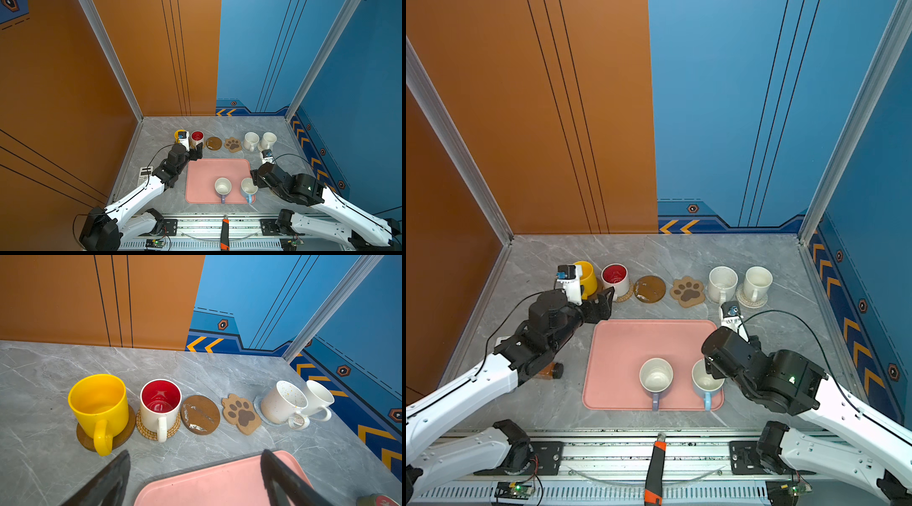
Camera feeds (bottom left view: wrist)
Question: Still short of the brown disc at pixel (124, 433) after the jaws advance 3.8 inches straight ahead?
Answer: Yes

Question: Is the red-lined white mug at pixel (160, 404) rightward of where the gripper currently is?
Answer: No

Question: Find the depth of the paw coaster at pixel (241, 414).
Answer: 16.4 inches

Question: The grey-blue coaster at pixel (257, 407): how far in front of the fingers, along the direction the hand points?
Answer: 12.0 inches

Question: Is the brown disc at pixel (124, 433) to the gripper's left or to its right?
Answer: Left

Question: How far must the end effector move forward until its tips are level with the red-lined white mug at pixel (160, 404)?
Answer: 8.8 inches

Question: To get my fingers lined up with the rattan coaster at pixel (143, 428), which way and how far do I move sideways?
Answer: 4.5 inches to the left

Question: Question for the scene: gripper goes 20 inches ahead in its facing direction — is the rattan coaster at pixel (143, 428) still beyond it?
Answer: No

